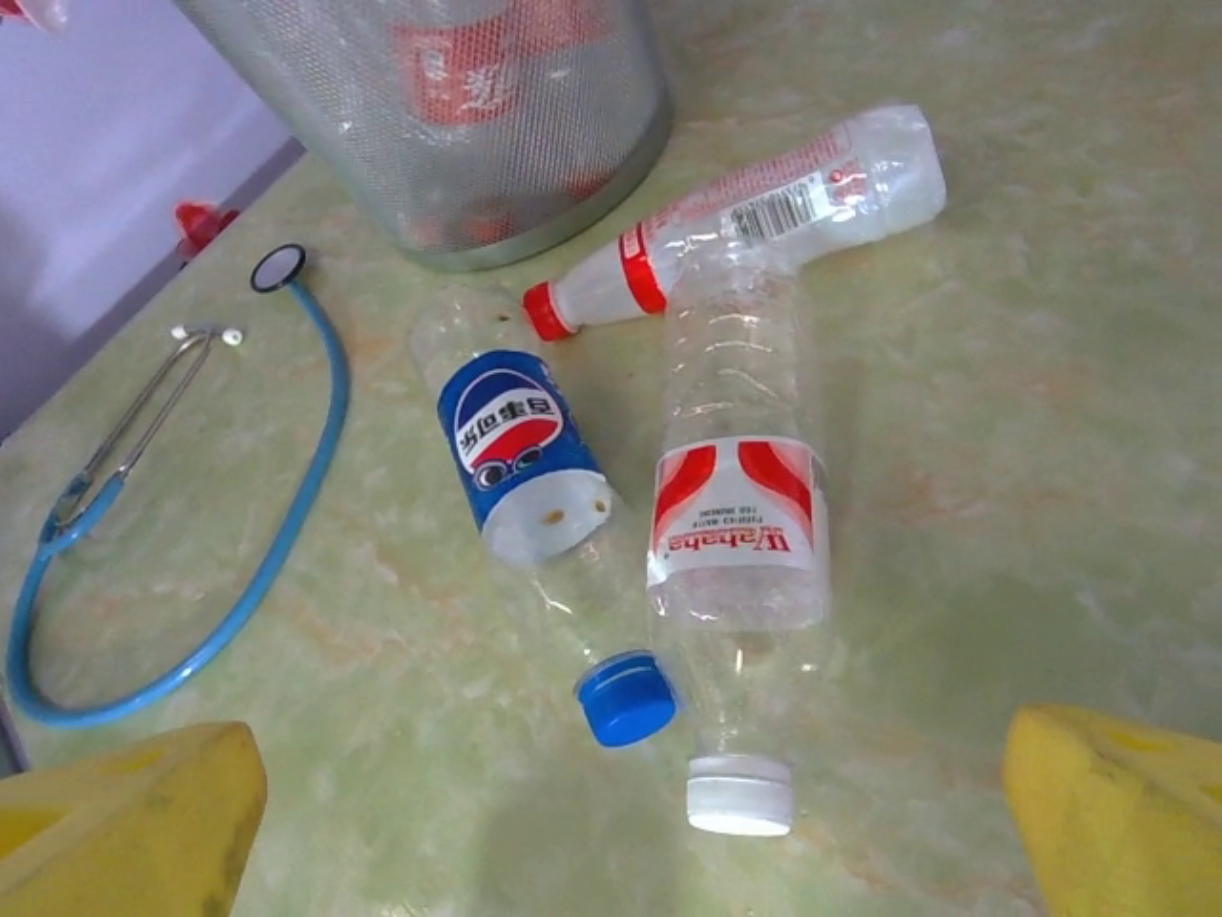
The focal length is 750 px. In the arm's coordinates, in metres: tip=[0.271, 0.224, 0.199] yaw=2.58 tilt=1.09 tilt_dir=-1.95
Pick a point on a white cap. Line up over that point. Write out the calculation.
White cap: at (739, 793)
Going straight down, the gripper lands at: (823, 891)
Error right in the image ≈ -0.015 m
Error up in the image ≈ 0.021 m
Image right, in the arm's axes = (cos(yaw), sin(yaw)) = (cos(2.58), sin(2.58)) = (-0.846, 0.533)
Image up, in the arm's axes = (-sin(yaw), cos(yaw)) = (-0.533, -0.846)
Move = error right × image right + error up × image up = -0.015 × (-0.846, 0.533) + 0.021 × (-0.533, -0.846) = (0.001, -0.026) m
Target = tip + move = (0.271, 0.224) + (0.001, -0.026) = (0.272, 0.198) m
Length of the move = √(0.001² + (-0.026)²) = 0.026 m
Lined up before the move (within 0.02 m)? 0.026 ≥ 0.02, so no
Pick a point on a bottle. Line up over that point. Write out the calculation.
Bottle: at (736, 572)
Going straight down, the gripper lands at: (823, 891)
Error right in the image ≈ -0.005 m
Error up in the image ≈ 0.083 m
Image right, in the arm's axes = (cos(yaw), sin(yaw)) = (cos(2.58), sin(2.58)) = (-0.846, 0.533)
Image up, in the arm's axes = (-sin(yaw), cos(yaw)) = (-0.533, -0.846)
Move = error right × image right + error up × image up = -0.005 × (-0.846, 0.533) + 0.083 × (-0.533, -0.846) = (-0.040, -0.073) m
Target = tip + move = (0.271, 0.224) + (-0.040, -0.073) = (0.231, 0.151) m
Length of the move = √((-0.040)² + (-0.073)²) = 0.083 m
Lined up before the move (within 0.02 m)? 0.083 ≥ 0.02, so no
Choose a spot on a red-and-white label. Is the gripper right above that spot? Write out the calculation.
Red-and-white label: at (736, 497)
Going straight down, the gripper lands at: (823, 891)
Error right in the image ≈ -0.002 m
Error up in the image ≈ 0.109 m
Image right, in the arm's axes = (cos(yaw), sin(yaw)) = (cos(2.58), sin(2.58)) = (-0.846, 0.533)
Image up, in the arm's axes = (-sin(yaw), cos(yaw)) = (-0.533, -0.846)
Move = error right × image right + error up × image up = -0.002 × (-0.846, 0.533) + 0.109 × (-0.533, -0.846) = (-0.056, -0.093) m
Target = tip + move = (0.271, 0.224) + (-0.056, -0.093) = (0.215, 0.131) m
Length of the move = √((-0.056)² + (-0.093)²) = 0.109 m
Lined up (within 0.02 m)? 0.109 ≥ 0.02, so no
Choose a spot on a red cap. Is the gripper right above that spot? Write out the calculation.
Red cap: at (537, 300)
Going straight down, the gripper lands at: (823, 891)
Error right in the image ≈ -0.096 m
Error up in the image ≈ 0.268 m
Image right, in the arm's axes = (cos(yaw), sin(yaw)) = (cos(2.58), sin(2.58)) = (-0.846, 0.533)
Image up, in the arm's axes = (-sin(yaw), cos(yaw)) = (-0.533, -0.846)
Move = error right × image right + error up × image up = -0.096 × (-0.846, 0.533) + 0.268 × (-0.533, -0.846) = (-0.062, -0.278) m
Target = tip + move = (0.271, 0.224) + (-0.062, -0.278) = (0.209, -0.054) m
Length of the move = √((-0.062)² + (-0.278)²) = 0.285 m
Lined up (within 0.02 m)? 0.285 ≥ 0.02, so no
